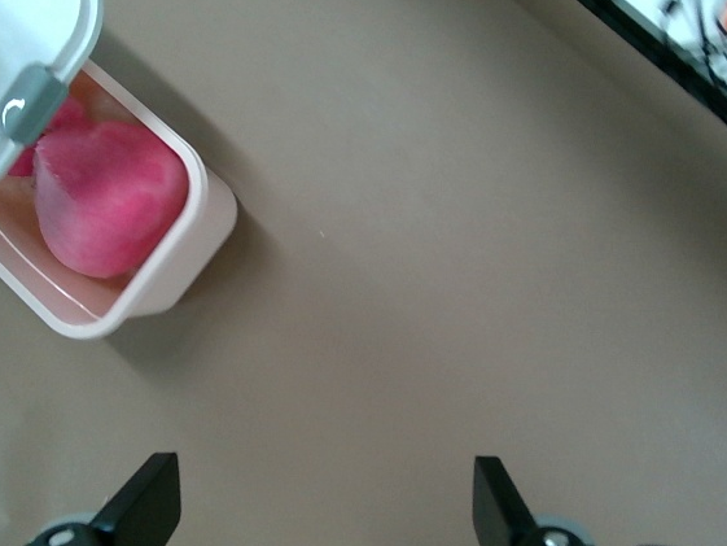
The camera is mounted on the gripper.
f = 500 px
Could you figure out which of the point at x=660, y=502 and the point at x=205, y=117 is farther away?

The point at x=205, y=117

Depth estimate for the point at x=86, y=177, please. Roughly is fine.

About 507 millimetres

Give the 3D distance separating the point at x=128, y=183 and the point at x=152, y=189. Roughly is fine.

About 24 millimetres

I want to know how far the point at x=657, y=494 is from the camera. Roughly is fine.

About 521 millimetres

Given 200 millimetres, is the point at x=152, y=189 nearer the camera than that?

No

distance camera the point at x=428, y=405
Roughly is fine.

About 573 millimetres

camera to the point at x=128, y=183 distance pls
Roughly is fine.

About 501 millimetres

I'd like to know the distance between the point at x=660, y=502 and the point at x=657, y=494. Roughly is fine.

About 8 millimetres

